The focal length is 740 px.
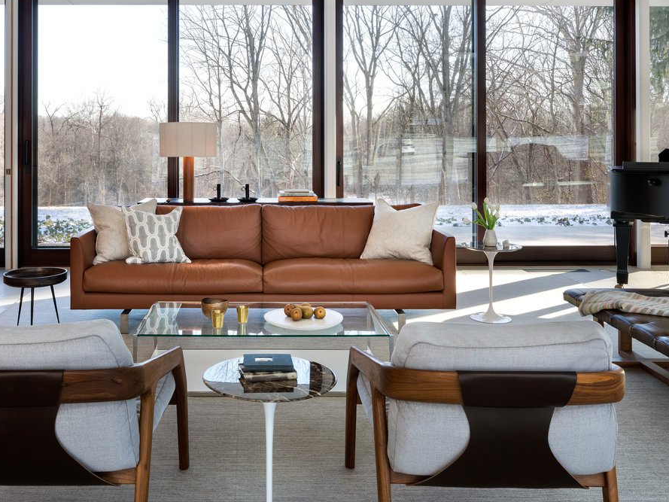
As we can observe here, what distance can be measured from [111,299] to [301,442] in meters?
2.18

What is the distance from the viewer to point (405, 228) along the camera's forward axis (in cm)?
510

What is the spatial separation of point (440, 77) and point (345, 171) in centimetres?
135

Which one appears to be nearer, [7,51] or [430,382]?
[430,382]

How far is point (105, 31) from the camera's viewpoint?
23.6 feet

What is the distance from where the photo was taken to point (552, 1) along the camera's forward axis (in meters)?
7.50

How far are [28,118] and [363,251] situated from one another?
3.96m

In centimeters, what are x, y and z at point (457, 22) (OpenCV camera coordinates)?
(123, -229, 741)

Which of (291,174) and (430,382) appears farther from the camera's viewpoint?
(291,174)

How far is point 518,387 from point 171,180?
5940mm

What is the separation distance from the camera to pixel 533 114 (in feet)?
24.9

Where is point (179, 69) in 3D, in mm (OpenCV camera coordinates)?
(-1551, -1816, 7248)

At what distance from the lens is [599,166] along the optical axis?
768 cm

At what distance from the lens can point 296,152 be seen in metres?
7.40

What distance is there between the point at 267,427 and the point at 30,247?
5785mm

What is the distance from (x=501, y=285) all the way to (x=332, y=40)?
2874mm

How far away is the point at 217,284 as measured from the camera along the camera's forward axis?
475 cm

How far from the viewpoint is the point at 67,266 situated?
7393 mm

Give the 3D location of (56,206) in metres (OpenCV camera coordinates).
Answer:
(-2.81, -0.45, 7.27)

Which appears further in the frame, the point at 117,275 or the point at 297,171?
the point at 297,171

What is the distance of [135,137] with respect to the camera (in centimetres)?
731

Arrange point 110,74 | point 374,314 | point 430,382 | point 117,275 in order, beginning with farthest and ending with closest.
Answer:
point 110,74
point 117,275
point 374,314
point 430,382

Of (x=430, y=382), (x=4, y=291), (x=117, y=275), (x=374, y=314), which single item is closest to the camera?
(x=430, y=382)
